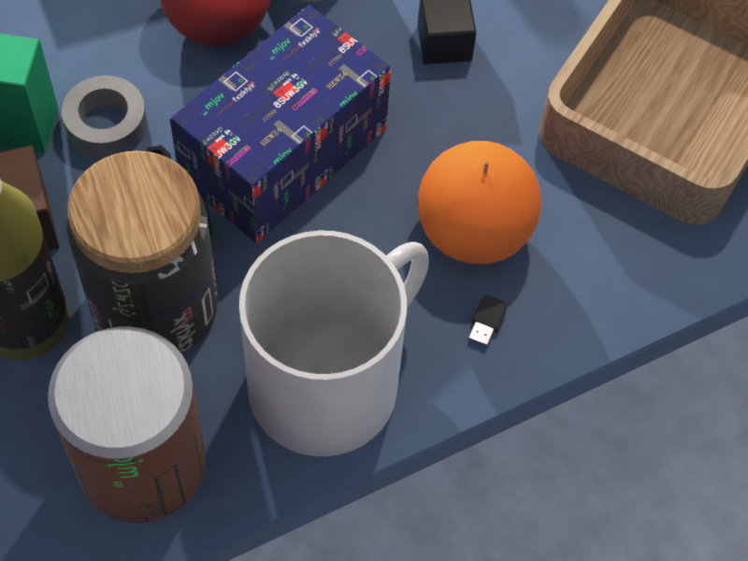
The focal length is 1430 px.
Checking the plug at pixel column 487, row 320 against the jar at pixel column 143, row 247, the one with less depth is the jar.
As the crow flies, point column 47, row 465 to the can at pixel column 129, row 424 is 12.8 cm.
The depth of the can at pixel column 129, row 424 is 72.6 cm.
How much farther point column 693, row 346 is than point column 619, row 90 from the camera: 61.2 cm.
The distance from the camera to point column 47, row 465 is 83.0 cm.
